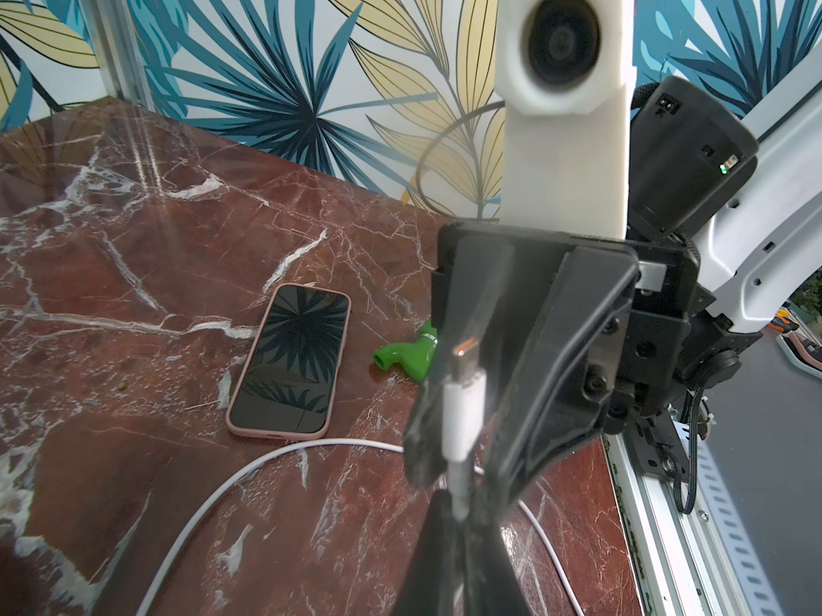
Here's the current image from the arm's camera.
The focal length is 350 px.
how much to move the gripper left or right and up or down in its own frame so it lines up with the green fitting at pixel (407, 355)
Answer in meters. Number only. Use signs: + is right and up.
[-0.049, -0.105]

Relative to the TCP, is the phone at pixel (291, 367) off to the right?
No.

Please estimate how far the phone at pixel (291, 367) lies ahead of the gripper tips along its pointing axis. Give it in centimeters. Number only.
18.4

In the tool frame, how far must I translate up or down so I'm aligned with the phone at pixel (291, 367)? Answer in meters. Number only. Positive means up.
-0.092

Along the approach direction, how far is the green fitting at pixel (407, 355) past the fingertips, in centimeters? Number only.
21.8

